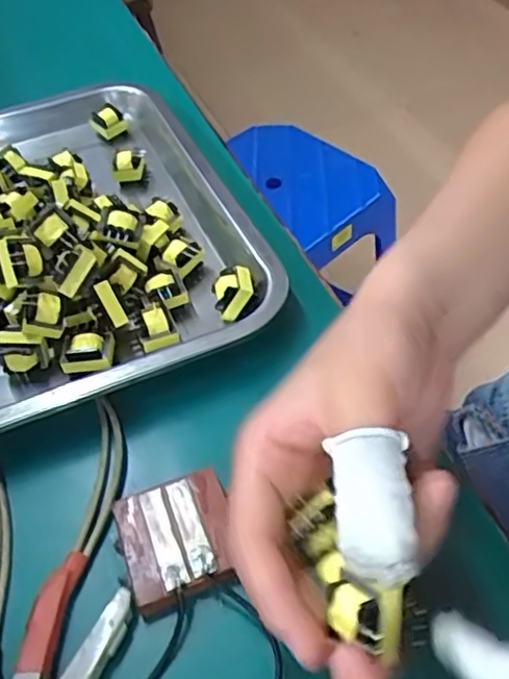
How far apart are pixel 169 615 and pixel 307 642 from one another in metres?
0.091

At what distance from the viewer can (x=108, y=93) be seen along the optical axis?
19.90 inches

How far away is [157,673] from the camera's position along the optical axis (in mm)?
258

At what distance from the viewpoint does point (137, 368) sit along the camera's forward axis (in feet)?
1.062

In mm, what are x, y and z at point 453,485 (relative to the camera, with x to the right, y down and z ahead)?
(68, 50, 226)

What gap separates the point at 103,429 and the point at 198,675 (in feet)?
0.388

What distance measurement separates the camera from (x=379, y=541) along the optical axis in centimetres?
20.2

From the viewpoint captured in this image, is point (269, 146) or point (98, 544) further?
point (269, 146)

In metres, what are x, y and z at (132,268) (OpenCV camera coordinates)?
(-0.068, -0.040, 0.360)

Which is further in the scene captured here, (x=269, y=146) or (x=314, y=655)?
(x=269, y=146)

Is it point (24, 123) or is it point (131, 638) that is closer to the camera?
point (131, 638)

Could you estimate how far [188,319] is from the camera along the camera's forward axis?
372mm

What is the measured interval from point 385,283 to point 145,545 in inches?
5.97

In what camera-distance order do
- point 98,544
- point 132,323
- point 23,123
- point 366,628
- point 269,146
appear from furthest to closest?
point 269,146 > point 23,123 > point 132,323 > point 98,544 > point 366,628

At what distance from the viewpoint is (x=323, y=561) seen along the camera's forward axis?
22.5 cm

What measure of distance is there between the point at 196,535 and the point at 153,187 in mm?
261

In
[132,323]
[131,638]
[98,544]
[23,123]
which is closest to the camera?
[131,638]

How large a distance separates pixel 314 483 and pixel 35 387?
0.169 meters

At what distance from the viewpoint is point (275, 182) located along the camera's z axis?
36.41 inches

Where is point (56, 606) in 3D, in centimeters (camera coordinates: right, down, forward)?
(-7.9, 10.7, 26.6)

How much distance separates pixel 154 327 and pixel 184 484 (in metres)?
0.088

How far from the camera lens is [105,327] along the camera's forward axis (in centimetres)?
33.9

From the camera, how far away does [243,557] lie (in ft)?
0.709
